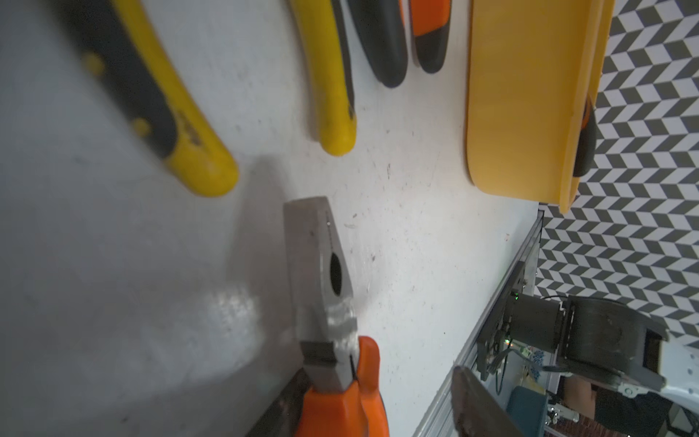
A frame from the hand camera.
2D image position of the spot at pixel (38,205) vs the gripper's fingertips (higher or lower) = higher
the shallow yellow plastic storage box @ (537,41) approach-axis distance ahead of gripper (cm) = 9.7
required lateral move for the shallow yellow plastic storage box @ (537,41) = right
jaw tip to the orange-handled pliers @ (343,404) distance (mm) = 23
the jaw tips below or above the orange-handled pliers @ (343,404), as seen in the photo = above
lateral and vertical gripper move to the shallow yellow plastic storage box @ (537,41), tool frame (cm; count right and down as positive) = [8.8, -11.6]
